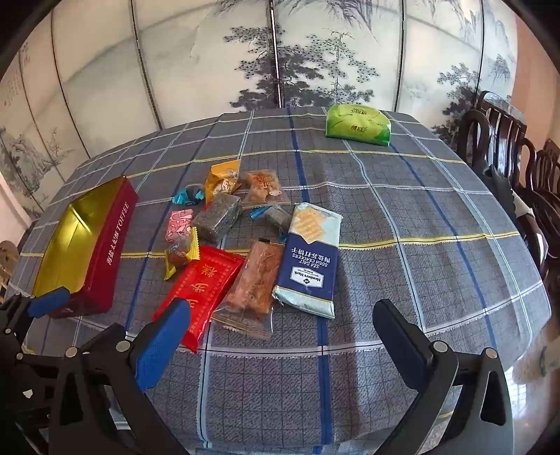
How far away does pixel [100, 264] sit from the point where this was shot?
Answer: 19.6 cm
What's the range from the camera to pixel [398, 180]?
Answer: 30.6 cm
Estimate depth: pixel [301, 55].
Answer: 52.5 cm
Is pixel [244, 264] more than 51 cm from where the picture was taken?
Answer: No
